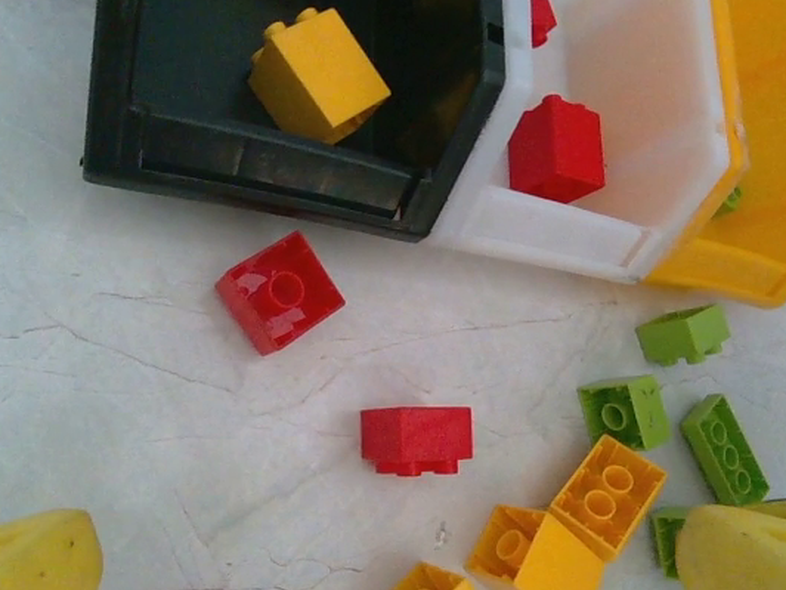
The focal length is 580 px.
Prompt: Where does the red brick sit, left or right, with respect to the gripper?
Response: right

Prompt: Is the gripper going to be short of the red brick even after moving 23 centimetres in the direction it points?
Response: no

